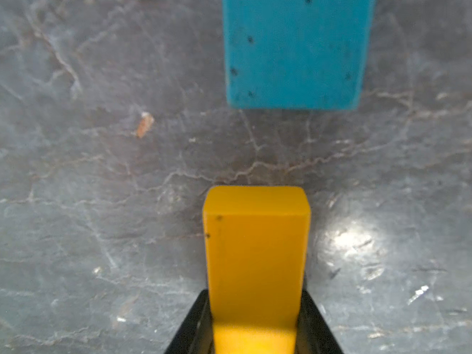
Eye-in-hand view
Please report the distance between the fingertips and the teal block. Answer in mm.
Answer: 94 millimeters
